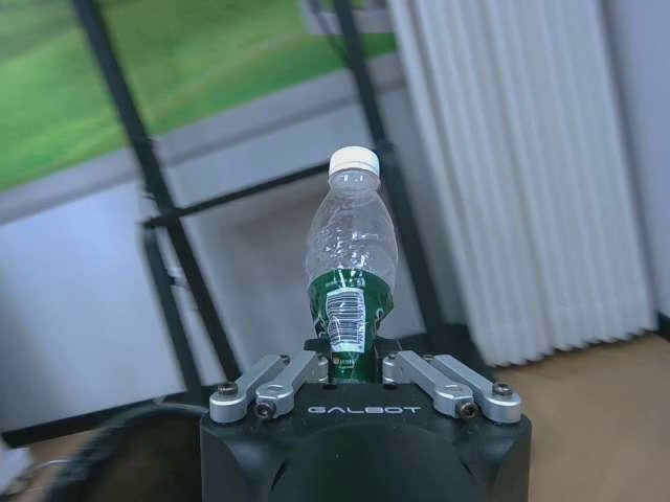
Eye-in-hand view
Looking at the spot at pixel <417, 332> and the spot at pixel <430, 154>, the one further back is the spot at pixel <417, 332>.
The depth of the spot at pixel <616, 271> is 87.3 centimetres.
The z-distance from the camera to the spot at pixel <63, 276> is 114.1 centimetres.
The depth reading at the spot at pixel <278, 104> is 97.0 centimetres.
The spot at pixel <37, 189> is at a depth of 108.4 centimetres.
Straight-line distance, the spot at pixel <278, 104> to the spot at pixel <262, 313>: 54.2 centimetres.
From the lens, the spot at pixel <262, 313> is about 111.5 centimetres away.
